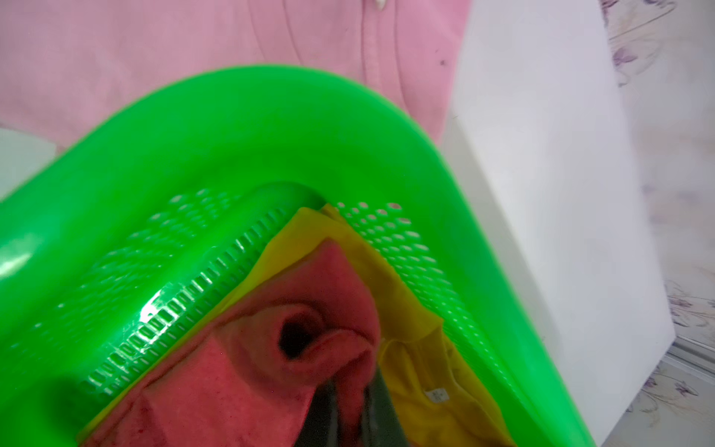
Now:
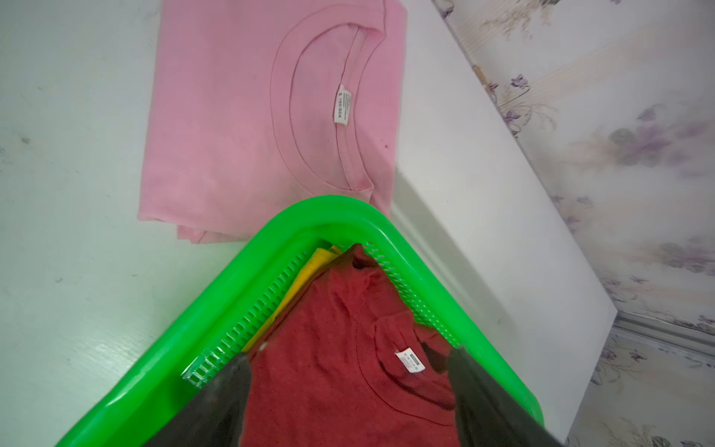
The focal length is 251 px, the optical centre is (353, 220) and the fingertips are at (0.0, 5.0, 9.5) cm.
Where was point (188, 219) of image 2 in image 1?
[68, 133]
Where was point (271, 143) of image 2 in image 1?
[241, 11]
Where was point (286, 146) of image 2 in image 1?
[270, 25]
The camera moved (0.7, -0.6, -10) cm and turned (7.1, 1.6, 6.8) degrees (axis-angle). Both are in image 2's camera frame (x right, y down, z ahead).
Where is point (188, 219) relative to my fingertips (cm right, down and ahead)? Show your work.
Match in image 1: (68, 133)
Lens distortion: small
Corrected for the turn = (68, 133) rotated by (-7.1, -1.6, -6.8) degrees = (53, 199)
Disparity in x = 53 − 188 = -135 px
Pixels from centre = 53 − 353 = -300 px
Depth = (focal length × move right − pixels from centre × move ahead) ÷ disparity = (251 × 0.7 − (-300) × (-10)) ÷ (-135) = (175.7 − 3000) ÷ (-135) = -2824.3 ÷ (-135) = 20.9 cm
Right of the camera = (x − centre x) × depth ÷ focal length = (188 − 353) × 20.9 ÷ 251 = -13.7 cm
Down from the camera = (y − centre y) × depth ÷ focal length = (219 − 220) × 20.9 ÷ 251 = -0.1 cm
Offset = (right, down, depth) − fingertips = (-13.7, -0.1, 20.9) − (0.0, 5.0, 9.5) = (-13.7, -5.1, 11.4) cm
Between the fingers? no
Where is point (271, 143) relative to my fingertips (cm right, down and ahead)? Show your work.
Match in image 1: (241, 11)
Lens distortion: small
Corrected for the turn = (241, 11) rotated by (-7.1, -1.6, -6.8) degrees = (222, 70)
Disparity in y = 70 − 143 = -73 px
Pixels from centre = 70 − 220 = -150 px
Depth = (focal length × move down − pixels from centre × move ahead) ÷ disparity = (251 × (-0.6) − (-150) × (-10)) ÷ (-73) = (-150.6 − 1500) ÷ (-73) = -1650.6 ÷ (-73) = 22.6 cm
Right of the camera ≈ -7.4 cm
Down from the camera ≈ -6.5 cm
Offset = (right, down, depth) − fingertips = (-7.4, -6.5, 22.6) − (0.0, 5.0, 9.5) = (-7.4, -11.5, 13.1) cm
Between the fingers? no
